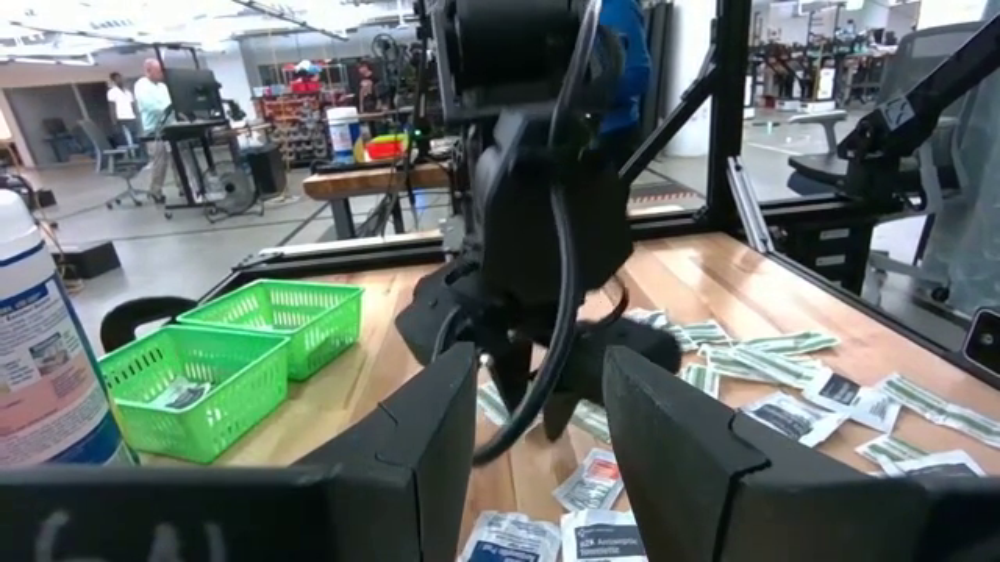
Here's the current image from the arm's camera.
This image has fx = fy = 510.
### Suppose this photo were printed on window glass so it reads correctly from indoors. Seen from outdoors, is the green-and-white strip packet @ (942, 412) to the right or left of the white packet @ (508, 537)?
Left.

### Which side of the white packet @ (508, 537), left or right in the camera view, faces away from the green-and-white strip packet @ (942, 412)?
Left.

